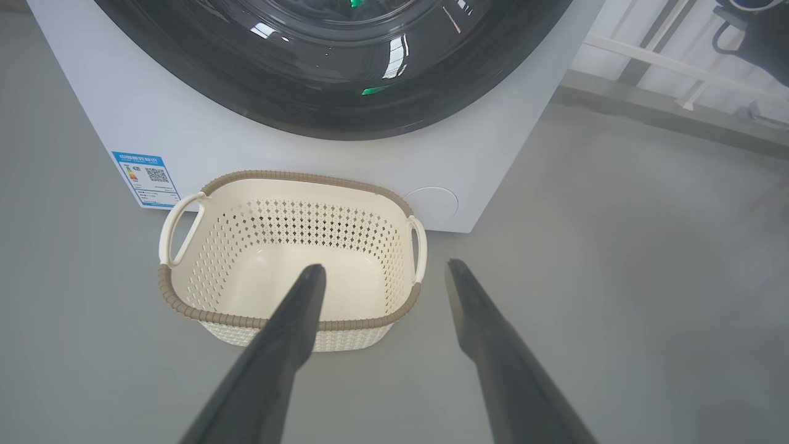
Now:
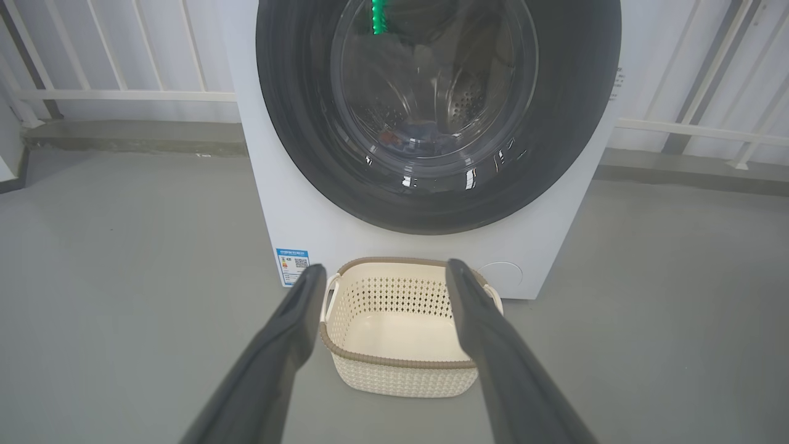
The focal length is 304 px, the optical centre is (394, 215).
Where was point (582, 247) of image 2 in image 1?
[525, 175]
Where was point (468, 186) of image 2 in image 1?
[394, 69]
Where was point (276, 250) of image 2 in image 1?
[113, 155]
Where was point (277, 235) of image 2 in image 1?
[112, 134]
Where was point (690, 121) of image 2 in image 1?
[654, 48]
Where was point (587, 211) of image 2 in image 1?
[535, 136]
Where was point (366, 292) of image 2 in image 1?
[257, 219]
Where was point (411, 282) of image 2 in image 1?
[318, 208]
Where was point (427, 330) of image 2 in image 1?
[338, 266]
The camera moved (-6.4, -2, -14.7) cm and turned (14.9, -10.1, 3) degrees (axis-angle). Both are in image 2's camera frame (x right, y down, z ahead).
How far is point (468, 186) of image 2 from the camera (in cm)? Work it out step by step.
Same point in image 1: (394, 69)
Lens distortion: small
Without the rotation = (394, 69) rotated by (-14.9, 10.1, -3) degrees = (441, 155)
Shift in y = 155 - 186 = -31 px
Pixels from centre = 155 - 215 = -60 px
Depth = (focal length × move down - pixels from centre × move ahead) / shift = (304 × (-2) - (-60) × (-14.7)) / (-31) = (-608 - 882) / (-31) = -1490 / (-31) = 48.1 cm
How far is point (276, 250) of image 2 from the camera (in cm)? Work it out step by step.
Same point in image 1: (113, 155)
Lens distortion: too large to triangulate
Depth ≈ 59.9 cm
